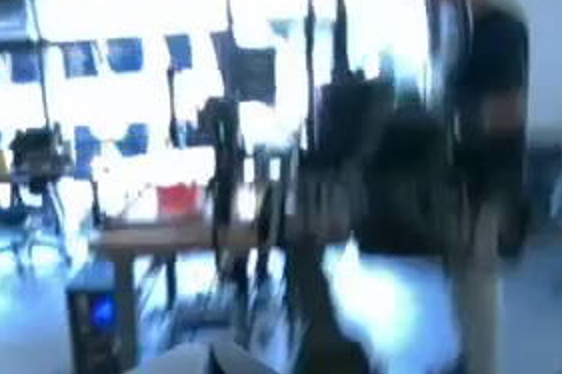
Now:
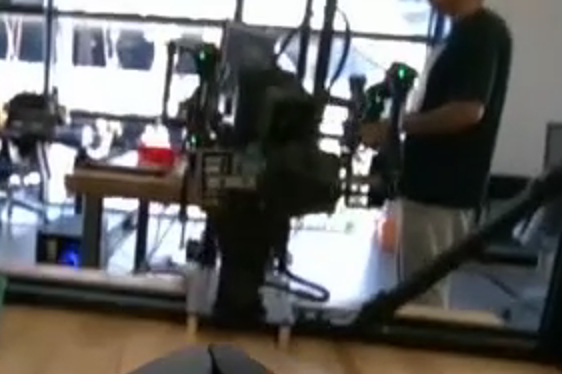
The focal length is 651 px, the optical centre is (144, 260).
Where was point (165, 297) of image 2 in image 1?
out of view
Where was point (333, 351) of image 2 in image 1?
out of view
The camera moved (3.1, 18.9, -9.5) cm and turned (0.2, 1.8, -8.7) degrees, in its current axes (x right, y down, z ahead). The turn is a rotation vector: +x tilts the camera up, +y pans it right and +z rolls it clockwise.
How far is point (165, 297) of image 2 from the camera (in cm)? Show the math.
Same point in image 1: out of view, so can't triangulate
Depth by eye: about 82.1 cm
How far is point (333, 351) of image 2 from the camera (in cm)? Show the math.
Same point in image 1: out of view, so can't triangulate
Depth by eye: about 72.6 cm
